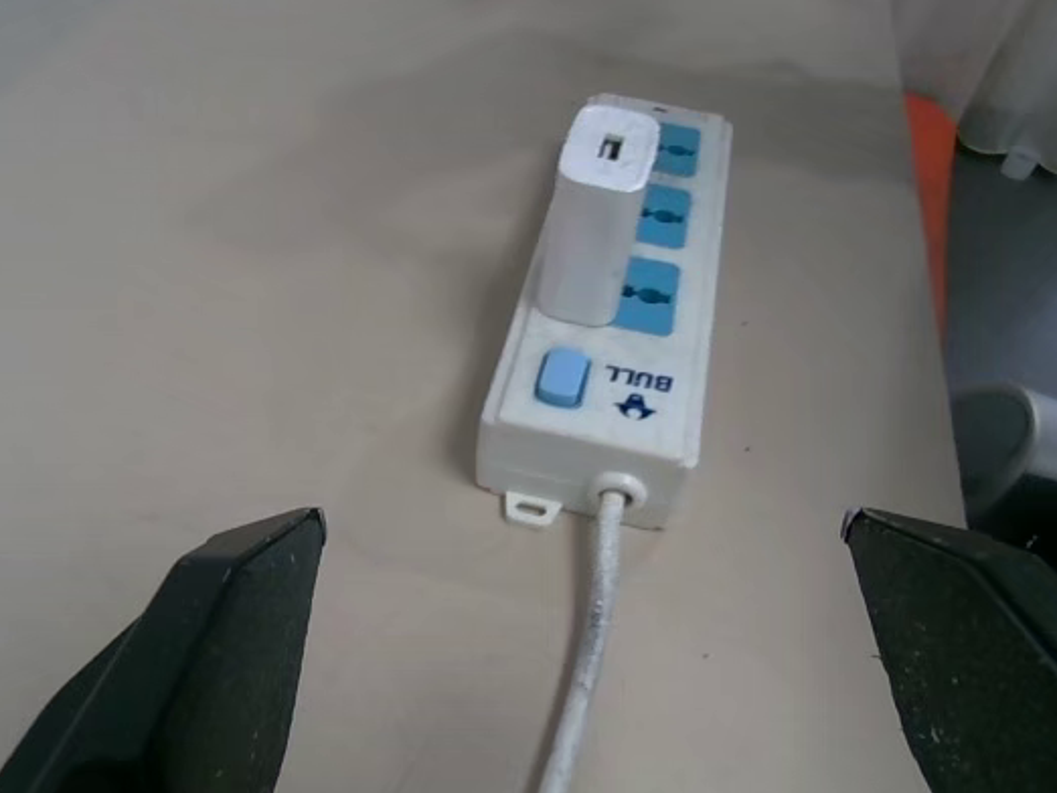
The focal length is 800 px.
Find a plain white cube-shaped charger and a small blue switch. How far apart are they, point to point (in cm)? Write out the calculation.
Plain white cube-shaped charger: at (594, 211), depth ≈ 19.6 cm
Small blue switch: at (563, 377), depth ≈ 20.8 cm
Gap across the image ≈ 4.0 cm
Depth gap = 20.8 - 19.6 = 1.2 cm
Straight-line distance = √(gap across the image² + depth gap²) = √(4.0² + 1.2²) = 4.2 cm
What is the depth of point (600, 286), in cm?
21.5
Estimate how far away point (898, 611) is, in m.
0.091
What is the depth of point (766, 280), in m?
0.290
